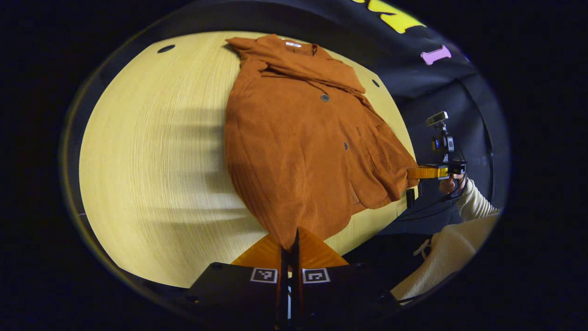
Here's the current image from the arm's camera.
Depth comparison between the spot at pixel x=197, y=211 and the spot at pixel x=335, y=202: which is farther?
spot at pixel x=335, y=202
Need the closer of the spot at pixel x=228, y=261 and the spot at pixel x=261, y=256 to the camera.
spot at pixel x=261, y=256
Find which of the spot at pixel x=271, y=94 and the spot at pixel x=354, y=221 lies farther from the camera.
spot at pixel x=354, y=221
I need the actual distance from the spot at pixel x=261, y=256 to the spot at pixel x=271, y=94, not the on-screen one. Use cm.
27.0
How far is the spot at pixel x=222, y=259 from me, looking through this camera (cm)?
16.3
